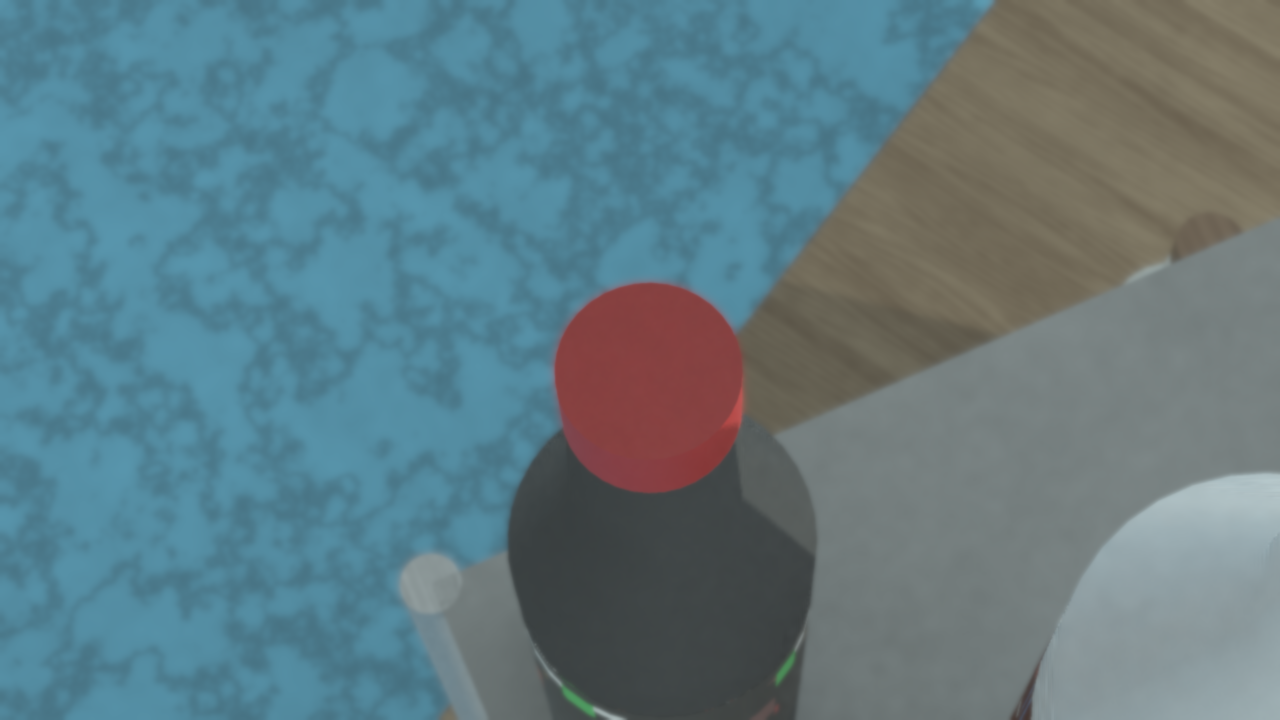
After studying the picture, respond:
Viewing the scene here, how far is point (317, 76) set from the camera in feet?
7.775

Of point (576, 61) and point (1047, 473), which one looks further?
point (576, 61)

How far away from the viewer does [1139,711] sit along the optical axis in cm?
39.4

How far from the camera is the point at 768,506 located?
45.1cm

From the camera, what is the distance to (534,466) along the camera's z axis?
47.5 centimetres

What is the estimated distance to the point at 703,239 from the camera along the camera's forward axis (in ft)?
7.539

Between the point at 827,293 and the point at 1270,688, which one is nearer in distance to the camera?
the point at 1270,688

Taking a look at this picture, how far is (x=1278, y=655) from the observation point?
360 millimetres

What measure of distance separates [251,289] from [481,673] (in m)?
1.719

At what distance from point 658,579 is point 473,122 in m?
1.932

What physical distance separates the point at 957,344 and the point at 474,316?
103.2 centimetres

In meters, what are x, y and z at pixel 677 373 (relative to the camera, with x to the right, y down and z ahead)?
(0.006, 0.002, 0.391)

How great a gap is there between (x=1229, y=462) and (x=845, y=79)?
1752mm

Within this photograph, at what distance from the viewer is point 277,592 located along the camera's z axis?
219.2 centimetres

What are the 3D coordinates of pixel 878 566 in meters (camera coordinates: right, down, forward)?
(0.059, 0.051, 0.618)

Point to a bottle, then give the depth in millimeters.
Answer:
[661, 525], 419 millimeters

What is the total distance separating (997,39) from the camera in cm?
135.9
